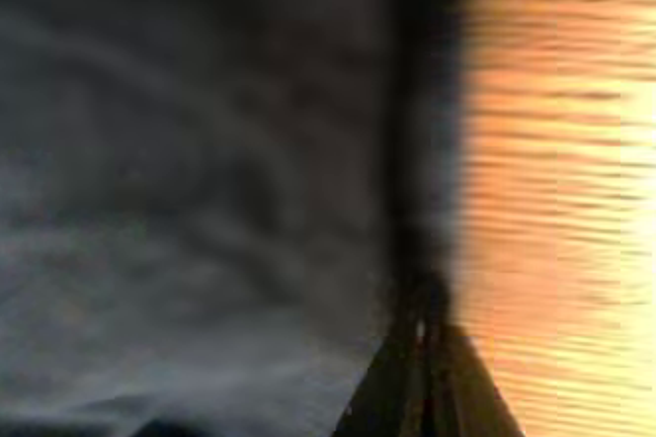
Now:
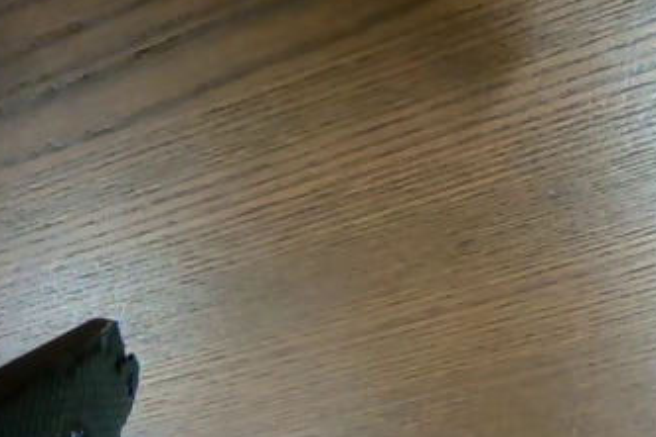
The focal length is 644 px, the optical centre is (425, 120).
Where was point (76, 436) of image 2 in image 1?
on the gripper
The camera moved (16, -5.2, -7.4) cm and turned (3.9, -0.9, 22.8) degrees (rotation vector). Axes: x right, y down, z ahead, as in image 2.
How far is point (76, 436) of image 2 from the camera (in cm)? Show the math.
In image 1: it moves with the camera, so can't triangulate
Depth by eye: about 8.1 cm
